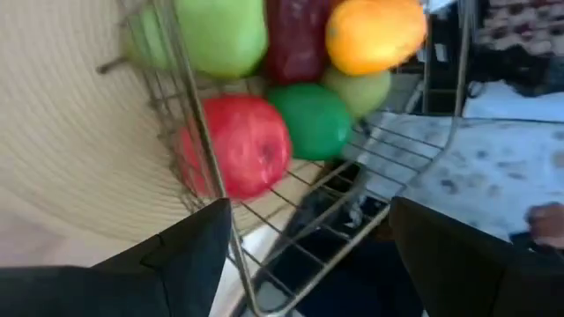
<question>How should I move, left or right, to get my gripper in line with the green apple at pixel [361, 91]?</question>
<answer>right</answer>
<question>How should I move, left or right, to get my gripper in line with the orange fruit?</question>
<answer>right</answer>
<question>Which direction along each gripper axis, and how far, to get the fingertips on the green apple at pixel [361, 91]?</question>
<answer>0.055m to the right / 0.029m up / 0.154m forward</answer>
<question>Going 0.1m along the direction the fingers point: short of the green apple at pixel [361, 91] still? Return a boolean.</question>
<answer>true</answer>
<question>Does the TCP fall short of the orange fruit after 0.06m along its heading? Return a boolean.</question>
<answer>true</answer>
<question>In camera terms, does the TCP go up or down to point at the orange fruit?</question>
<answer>up</answer>
